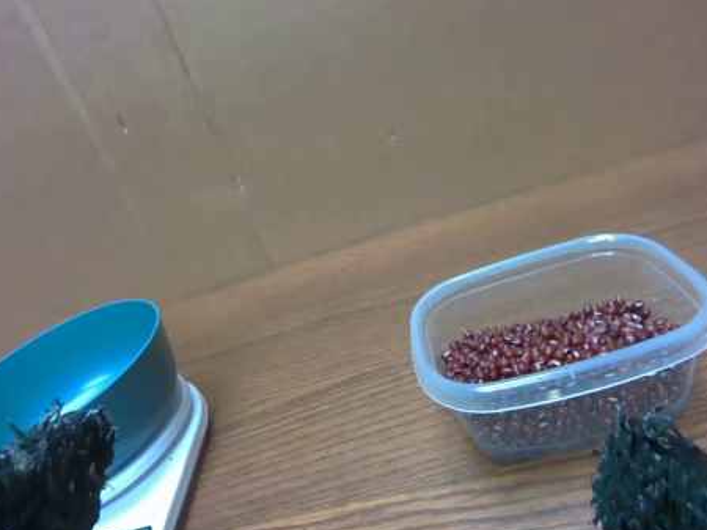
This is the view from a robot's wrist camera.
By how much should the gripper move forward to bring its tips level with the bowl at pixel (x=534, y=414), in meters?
0.131 m
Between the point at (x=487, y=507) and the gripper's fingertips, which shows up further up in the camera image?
The gripper's fingertips
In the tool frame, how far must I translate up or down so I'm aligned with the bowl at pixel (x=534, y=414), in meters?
Down by 0.112 m
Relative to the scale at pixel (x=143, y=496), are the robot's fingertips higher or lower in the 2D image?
Higher
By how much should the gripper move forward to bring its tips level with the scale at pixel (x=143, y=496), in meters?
0.167 m
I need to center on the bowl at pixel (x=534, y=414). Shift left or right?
Right
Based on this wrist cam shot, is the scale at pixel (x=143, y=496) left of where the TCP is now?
Yes
